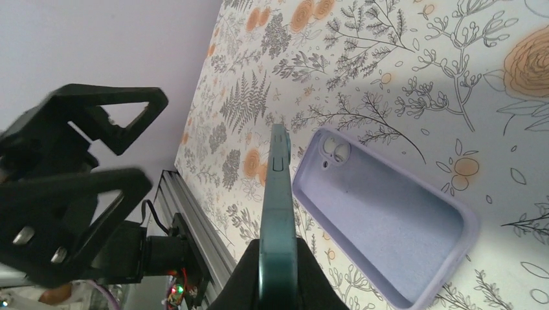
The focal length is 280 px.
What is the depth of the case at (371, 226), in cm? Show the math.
Physical span: about 8.0 cm
Endpoints: (351, 261), (405, 170)
Apparent span = sqrt((405 - 351)^2 + (261 - 170)^2) = 106 px
Depth = focal length * physical span / apparent span = 280 * 8.0 / 106 = 21.1 cm
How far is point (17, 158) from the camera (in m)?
0.175
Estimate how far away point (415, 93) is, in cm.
19.8
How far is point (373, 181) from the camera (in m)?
0.209
